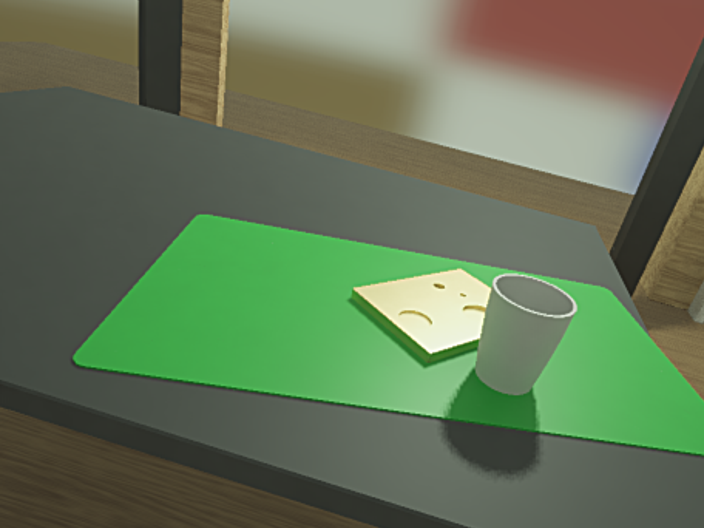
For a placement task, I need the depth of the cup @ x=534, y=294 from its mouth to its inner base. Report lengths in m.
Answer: 0.089
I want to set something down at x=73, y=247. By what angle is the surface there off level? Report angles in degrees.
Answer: 0
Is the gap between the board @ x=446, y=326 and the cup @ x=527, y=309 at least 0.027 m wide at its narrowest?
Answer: no
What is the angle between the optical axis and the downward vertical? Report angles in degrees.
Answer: 65
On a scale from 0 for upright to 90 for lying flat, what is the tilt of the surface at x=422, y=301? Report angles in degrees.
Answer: 90
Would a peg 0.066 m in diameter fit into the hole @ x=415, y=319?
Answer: no
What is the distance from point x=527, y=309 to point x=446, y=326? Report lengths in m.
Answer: 0.132
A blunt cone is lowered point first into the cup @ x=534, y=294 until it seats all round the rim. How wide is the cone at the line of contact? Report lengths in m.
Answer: 0.075
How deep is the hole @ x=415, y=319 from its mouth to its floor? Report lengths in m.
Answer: 0.004
